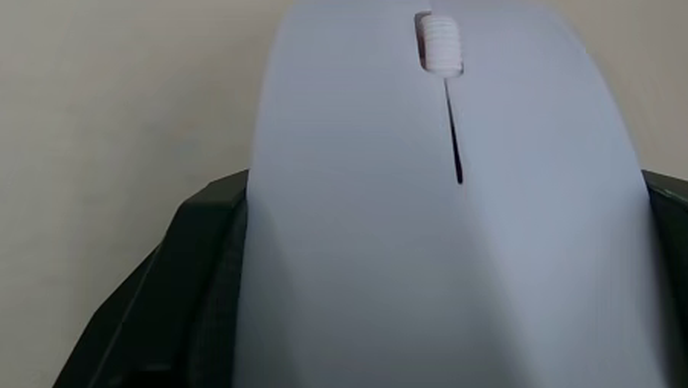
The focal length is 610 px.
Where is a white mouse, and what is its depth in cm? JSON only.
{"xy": [453, 324], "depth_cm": 7.2}
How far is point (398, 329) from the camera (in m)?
0.072
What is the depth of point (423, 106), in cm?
9.0
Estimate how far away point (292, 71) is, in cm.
9.5
